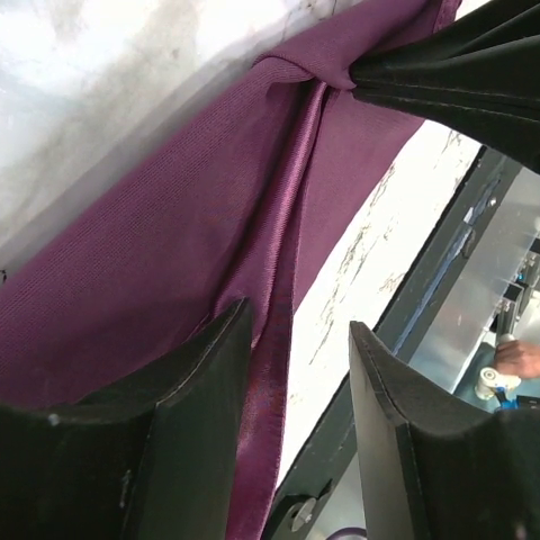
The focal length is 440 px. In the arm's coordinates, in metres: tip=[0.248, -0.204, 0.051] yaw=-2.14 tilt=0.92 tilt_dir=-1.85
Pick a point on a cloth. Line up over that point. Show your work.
Cloth: pixel (237, 213)
Spot straight below the gripper: (257, 306)
Error right in the picture: about 0.006 m, after correcting for the viewing angle (in raw pixels, the point is left of the landing spot)
Error up in the picture: about 0.032 m
Picture right, in the arm's axes = (cos(yaw), sin(yaw)) = (cos(-2.14), sin(-2.14)) = (-0.539, -0.842)
Picture up, in the arm's axes = (-sin(yaw), cos(yaw)) = (0.842, -0.539)
Move = error right * picture right + error up * picture up = 0.006 * (-0.539, -0.842) + 0.032 * (0.842, -0.539) = (0.024, -0.022) m
Goal = tip + move = (0.248, -0.204) + (0.024, -0.022) = (0.272, -0.226) m
Distance to move = sqrt(0.024^2 + (-0.022)^2) = 0.033 m
Already lined up (within 0.02 m)? 0.033 >= 0.02, so no
